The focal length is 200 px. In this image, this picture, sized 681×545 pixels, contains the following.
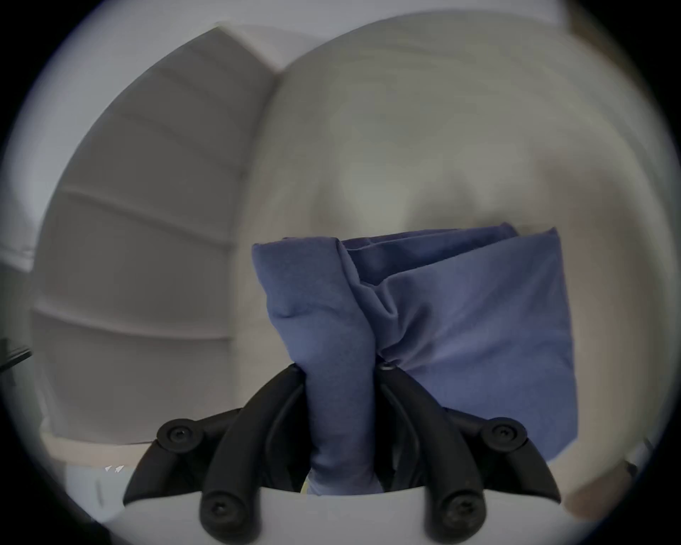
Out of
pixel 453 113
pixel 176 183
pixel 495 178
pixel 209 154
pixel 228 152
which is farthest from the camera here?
pixel 228 152

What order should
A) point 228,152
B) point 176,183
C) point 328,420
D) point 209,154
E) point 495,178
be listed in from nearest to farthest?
point 328,420, point 495,178, point 176,183, point 209,154, point 228,152

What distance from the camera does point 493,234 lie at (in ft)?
0.420

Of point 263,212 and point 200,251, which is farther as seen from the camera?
point 263,212

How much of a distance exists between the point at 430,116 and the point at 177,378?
45.5 cm

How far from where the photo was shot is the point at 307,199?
261 millimetres

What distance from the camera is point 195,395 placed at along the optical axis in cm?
19.4

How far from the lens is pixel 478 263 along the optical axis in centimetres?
12.4

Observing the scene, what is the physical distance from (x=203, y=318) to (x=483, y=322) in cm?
32.0

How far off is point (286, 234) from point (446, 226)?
20.5 centimetres

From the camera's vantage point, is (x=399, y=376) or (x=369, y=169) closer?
(x=399, y=376)

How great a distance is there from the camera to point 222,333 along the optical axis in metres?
0.257

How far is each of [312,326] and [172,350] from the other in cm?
23.8

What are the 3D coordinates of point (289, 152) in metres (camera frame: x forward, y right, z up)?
(0.319, -0.094, 0.222)

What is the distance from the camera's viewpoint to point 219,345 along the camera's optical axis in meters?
0.247

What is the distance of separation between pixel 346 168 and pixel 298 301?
20.5cm

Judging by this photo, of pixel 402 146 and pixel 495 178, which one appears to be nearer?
pixel 495 178

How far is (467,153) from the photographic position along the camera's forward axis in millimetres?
151

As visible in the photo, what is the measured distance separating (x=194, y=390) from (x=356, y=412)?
25.7cm

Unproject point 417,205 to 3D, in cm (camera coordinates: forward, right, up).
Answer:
(17.4, 7.3, 6.4)

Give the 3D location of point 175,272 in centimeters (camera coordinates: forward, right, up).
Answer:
(21.0, -22.0, 0.1)

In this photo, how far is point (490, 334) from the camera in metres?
0.122

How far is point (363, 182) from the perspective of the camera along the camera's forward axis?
0.214 metres
